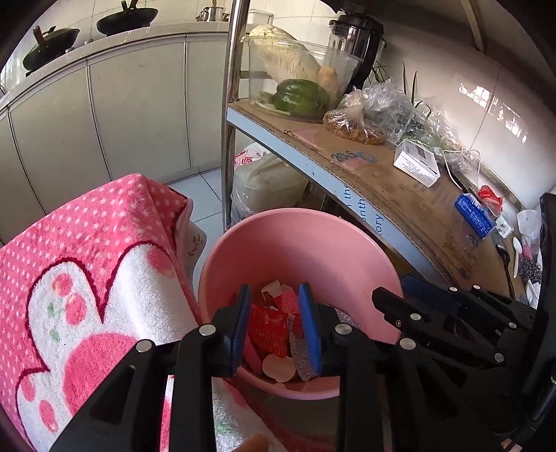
Operator: The pink plastic bucket at <295, 243> is how far from the camera?
Options: 63.8cm | 31.6cm
Robot: 31.6cm
Operator: How far is the surface at <326, 161> from where the picture was taken?
Options: 14.3cm | 7.5cm | 52.0cm | 27.3cm
Robot: 27.3cm
Operator: Assess if the surface at <205, 353> is at a larger distance from the camera than the surface at <254, 59>.
Options: Yes | No
Robot: No
Operator: Quick one: the surface at <129, 346> or the surface at <331, 155>, which is farther out from the camera?
Options: the surface at <331, 155> | the surface at <129, 346>
Robot: the surface at <331, 155>
Operator: Check whether the distance from the camera to the surface at <203, 224> is below 47cm.
Options: No | Yes
Robot: No
Operator: Next, the distance between the pink plastic bucket at <295, 243> and the surface at <254, 59>.
Options: 77.4cm | 37.9cm
Robot: 37.9cm
